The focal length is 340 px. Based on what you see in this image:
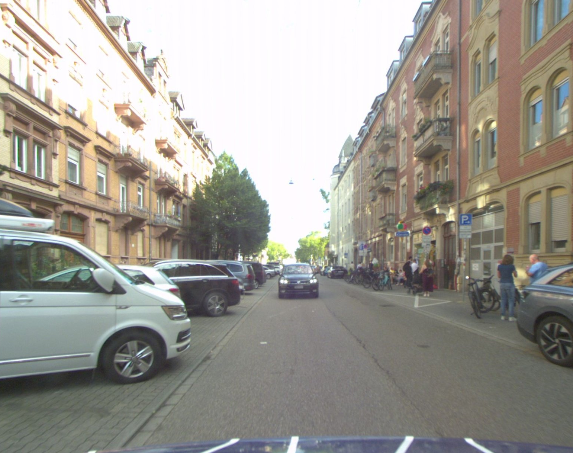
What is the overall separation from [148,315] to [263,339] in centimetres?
349

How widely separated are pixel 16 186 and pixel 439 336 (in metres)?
17.2

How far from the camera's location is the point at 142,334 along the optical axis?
4.27 m

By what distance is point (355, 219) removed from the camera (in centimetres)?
4408

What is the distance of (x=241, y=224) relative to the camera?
33.7 metres

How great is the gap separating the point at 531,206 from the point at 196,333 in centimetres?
1188

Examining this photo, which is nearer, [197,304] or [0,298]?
[0,298]

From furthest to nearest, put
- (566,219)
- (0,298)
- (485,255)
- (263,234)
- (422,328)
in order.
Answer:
(263,234)
(485,255)
(566,219)
(422,328)
(0,298)

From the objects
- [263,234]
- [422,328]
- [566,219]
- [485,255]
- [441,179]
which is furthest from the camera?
[263,234]

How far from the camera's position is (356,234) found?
43.2 meters

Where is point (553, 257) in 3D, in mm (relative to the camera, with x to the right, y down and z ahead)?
(8576, 1015, 10587)

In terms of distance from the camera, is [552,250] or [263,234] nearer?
[552,250]

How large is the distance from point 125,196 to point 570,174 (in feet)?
81.8

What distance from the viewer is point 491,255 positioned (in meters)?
14.1

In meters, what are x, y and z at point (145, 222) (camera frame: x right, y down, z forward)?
(-10.26, -0.15, 25.31)

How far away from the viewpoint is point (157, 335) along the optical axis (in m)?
4.38

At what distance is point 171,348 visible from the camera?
4483 mm

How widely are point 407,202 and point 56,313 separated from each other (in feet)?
77.8

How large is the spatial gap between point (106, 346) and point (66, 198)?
16974 millimetres

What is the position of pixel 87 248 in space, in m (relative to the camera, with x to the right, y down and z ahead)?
(-11.45, 1.33, 19.83)

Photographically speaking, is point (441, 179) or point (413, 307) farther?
point (441, 179)

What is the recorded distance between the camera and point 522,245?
39.0 ft

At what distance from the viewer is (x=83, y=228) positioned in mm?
19947
